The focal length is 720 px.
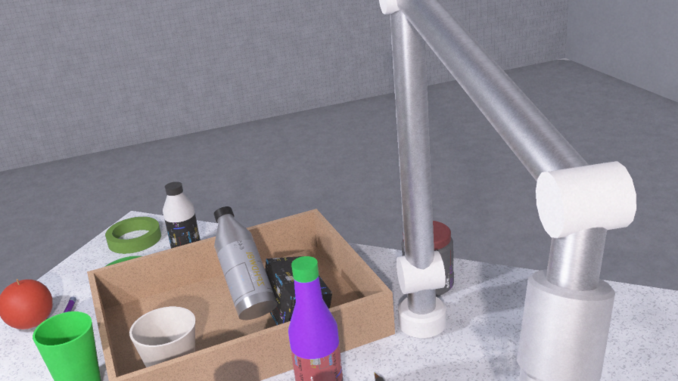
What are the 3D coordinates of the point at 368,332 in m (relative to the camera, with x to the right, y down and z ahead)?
(0.042, 0.206, 1.042)

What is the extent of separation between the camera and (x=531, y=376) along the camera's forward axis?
1.932 ft

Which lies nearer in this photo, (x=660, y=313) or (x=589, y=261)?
(x=589, y=261)

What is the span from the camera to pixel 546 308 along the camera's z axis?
0.570 metres

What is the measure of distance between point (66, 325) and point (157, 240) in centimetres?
38.5

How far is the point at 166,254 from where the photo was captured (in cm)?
118.9

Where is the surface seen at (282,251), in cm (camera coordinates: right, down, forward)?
(-10.1, 10.9, 127.7)

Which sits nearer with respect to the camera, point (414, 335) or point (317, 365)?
point (317, 365)

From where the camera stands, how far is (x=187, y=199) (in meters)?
1.265

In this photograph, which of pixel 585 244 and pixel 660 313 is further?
pixel 660 313

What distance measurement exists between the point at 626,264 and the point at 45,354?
2.355 metres

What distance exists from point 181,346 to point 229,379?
0.079m

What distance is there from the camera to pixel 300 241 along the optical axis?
1.285 metres

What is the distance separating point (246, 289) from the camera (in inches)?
41.23

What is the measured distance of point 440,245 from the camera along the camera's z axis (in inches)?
43.21

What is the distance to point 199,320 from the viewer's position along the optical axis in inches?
44.61

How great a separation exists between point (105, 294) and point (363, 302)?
44.6 centimetres
